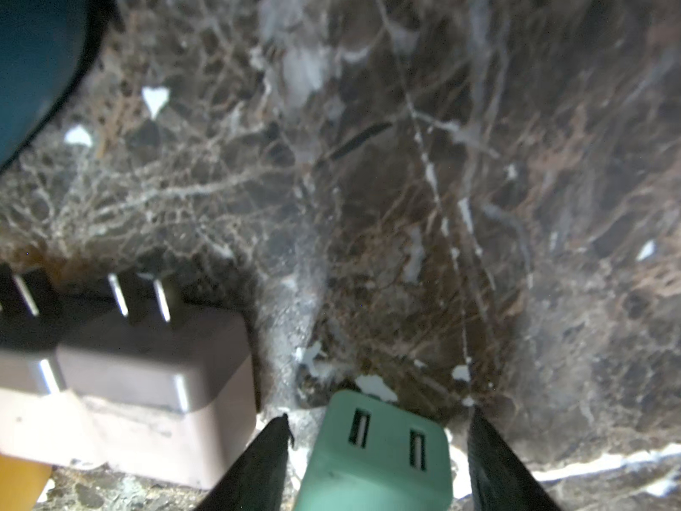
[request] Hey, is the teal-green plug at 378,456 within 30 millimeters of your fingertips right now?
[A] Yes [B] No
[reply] A
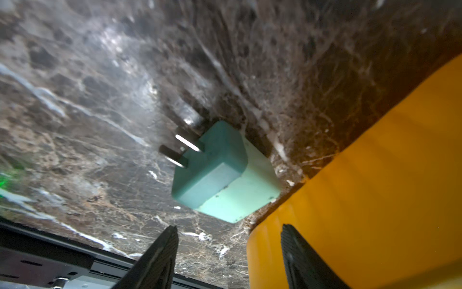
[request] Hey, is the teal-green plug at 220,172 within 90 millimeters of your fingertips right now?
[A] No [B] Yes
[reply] B
